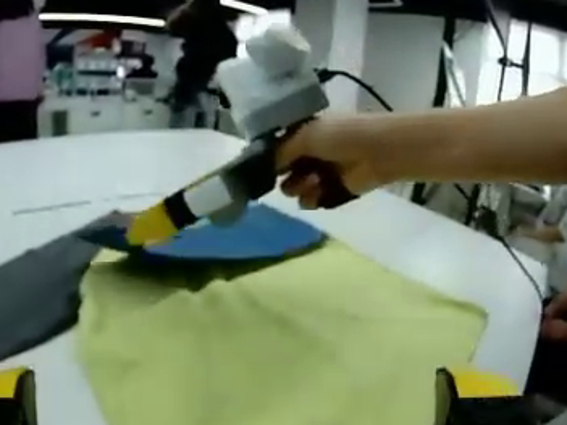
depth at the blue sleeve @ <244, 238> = 41.4 cm.
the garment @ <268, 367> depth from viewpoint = 23.5 cm.
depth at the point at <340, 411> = 20.7 cm.
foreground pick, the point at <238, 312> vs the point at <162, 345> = The point at <162, 345>.
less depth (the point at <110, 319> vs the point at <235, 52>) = The point at <110, 319>.
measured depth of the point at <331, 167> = 25.4 cm.
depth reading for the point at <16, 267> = 26.9 cm.
